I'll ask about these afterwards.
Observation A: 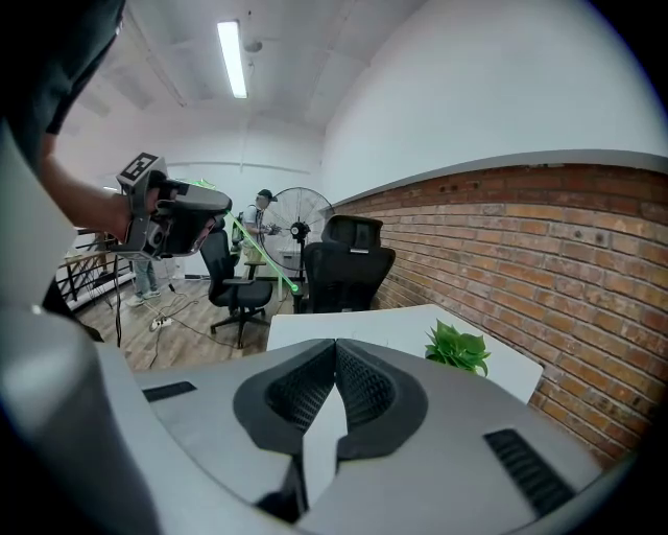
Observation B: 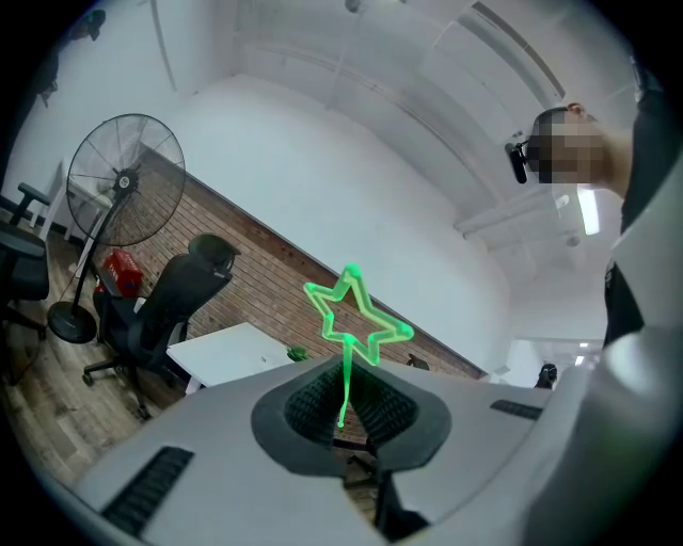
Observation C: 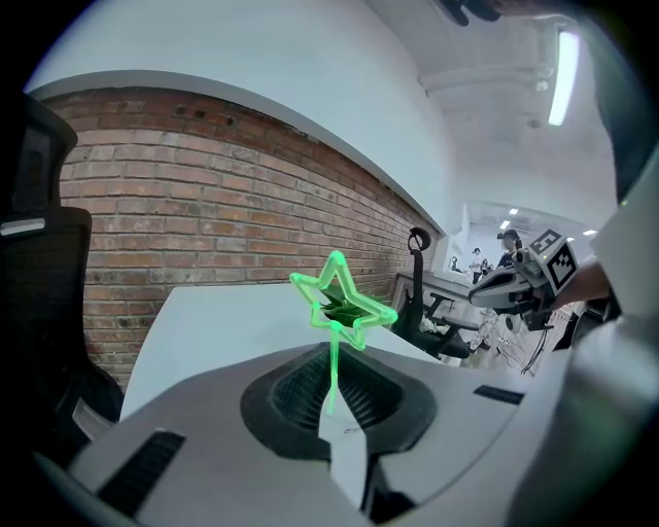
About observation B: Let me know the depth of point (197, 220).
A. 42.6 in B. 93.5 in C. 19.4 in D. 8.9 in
A
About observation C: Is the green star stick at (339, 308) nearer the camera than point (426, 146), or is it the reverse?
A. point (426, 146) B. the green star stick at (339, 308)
B
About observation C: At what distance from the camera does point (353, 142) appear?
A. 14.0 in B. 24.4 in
B
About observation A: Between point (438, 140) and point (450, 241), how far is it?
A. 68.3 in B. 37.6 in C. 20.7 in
C
